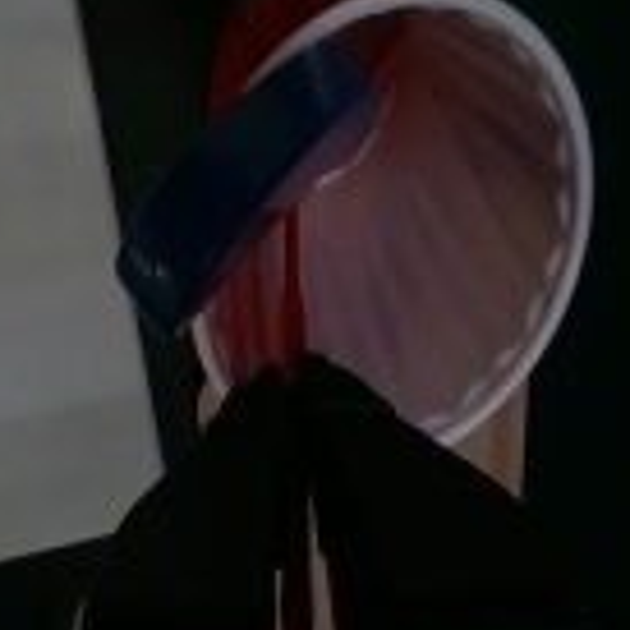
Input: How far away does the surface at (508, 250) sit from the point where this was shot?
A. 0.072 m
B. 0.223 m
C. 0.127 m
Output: B
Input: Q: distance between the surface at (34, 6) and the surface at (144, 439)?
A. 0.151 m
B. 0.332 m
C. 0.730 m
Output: A
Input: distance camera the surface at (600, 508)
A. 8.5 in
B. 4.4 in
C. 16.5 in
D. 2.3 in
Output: C
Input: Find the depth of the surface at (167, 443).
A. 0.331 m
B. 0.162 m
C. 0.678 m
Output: A
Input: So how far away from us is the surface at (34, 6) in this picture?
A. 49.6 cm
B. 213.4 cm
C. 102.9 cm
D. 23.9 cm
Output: D
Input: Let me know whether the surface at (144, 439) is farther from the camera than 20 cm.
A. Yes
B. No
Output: A
